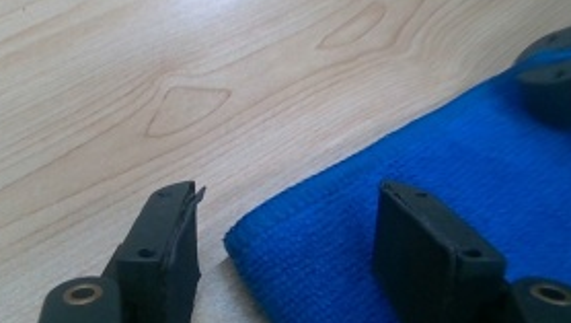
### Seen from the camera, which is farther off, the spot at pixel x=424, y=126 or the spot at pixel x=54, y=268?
The spot at pixel x=424, y=126

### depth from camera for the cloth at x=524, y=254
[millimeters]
About 117 mm

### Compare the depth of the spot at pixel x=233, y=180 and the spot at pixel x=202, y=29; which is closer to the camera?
The spot at pixel x=233, y=180

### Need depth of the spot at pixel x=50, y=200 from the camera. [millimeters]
About 118 mm

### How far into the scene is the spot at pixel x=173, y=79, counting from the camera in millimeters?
About 146 mm

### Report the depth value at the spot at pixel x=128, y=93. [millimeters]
About 140 mm

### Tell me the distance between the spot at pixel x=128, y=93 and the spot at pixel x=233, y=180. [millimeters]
About 45 mm

